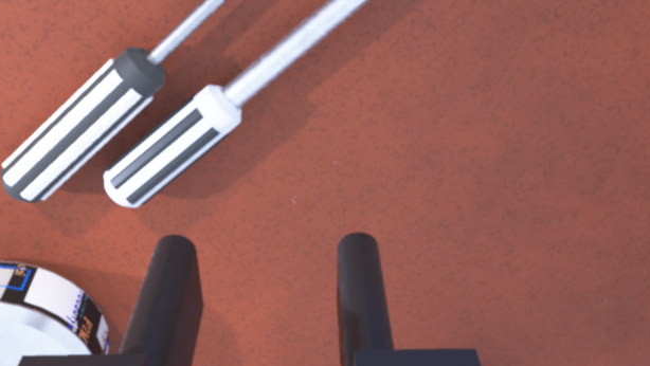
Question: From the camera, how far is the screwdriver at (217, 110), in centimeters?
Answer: The depth of the screwdriver at (217, 110) is 23.2 cm.

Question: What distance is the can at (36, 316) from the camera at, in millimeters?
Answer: The depth of the can at (36, 316) is 244 mm.

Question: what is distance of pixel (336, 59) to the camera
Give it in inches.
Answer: Pixel (336, 59) is at a depth of 9.8 in.

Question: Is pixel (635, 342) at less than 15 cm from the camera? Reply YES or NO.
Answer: NO

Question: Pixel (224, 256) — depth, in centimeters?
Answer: Pixel (224, 256) appears at a camera distance of 28.3 cm.

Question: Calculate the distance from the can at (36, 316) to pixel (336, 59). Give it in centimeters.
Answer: distance from the can at (36, 316) to pixel (336, 59) is roughly 15.2 cm

